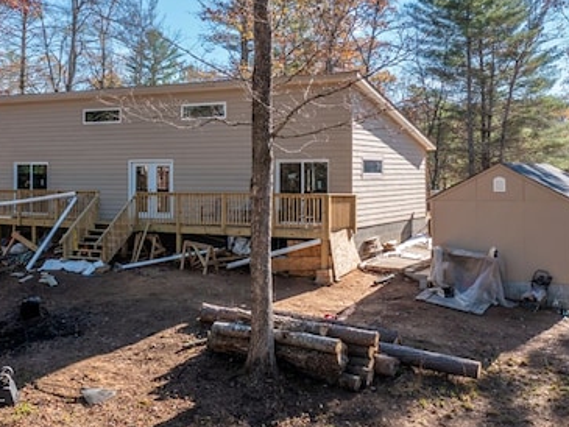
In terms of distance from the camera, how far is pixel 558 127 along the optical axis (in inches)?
909

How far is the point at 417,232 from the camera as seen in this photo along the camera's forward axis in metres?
17.0

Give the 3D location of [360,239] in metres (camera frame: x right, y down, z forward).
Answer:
(1.85, 0.60, 12.85)

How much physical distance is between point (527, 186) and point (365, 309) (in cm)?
359

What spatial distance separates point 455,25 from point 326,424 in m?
20.3

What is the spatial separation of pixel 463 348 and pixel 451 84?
17853mm

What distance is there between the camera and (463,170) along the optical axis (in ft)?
83.2

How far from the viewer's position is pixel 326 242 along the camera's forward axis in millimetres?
10555

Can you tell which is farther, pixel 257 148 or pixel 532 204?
pixel 532 204

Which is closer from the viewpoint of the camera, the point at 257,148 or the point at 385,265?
the point at 257,148

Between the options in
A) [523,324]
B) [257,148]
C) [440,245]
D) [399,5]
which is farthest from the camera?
[399,5]

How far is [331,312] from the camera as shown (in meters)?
8.46

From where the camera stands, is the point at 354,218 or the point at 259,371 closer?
the point at 259,371

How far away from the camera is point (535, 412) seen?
552cm

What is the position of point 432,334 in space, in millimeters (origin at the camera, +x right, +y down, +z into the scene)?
(2070, 1694, 7607)

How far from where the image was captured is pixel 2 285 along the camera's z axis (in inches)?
392

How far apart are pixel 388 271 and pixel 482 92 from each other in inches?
546

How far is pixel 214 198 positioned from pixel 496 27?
619 inches

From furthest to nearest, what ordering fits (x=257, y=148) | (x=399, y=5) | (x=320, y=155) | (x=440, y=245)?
(x=399, y=5)
(x=320, y=155)
(x=440, y=245)
(x=257, y=148)

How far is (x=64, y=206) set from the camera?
12.3m

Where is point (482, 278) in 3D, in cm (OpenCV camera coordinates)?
(343, 110, 940)

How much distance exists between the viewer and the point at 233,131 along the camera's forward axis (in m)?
12.5

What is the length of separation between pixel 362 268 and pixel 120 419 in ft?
24.7
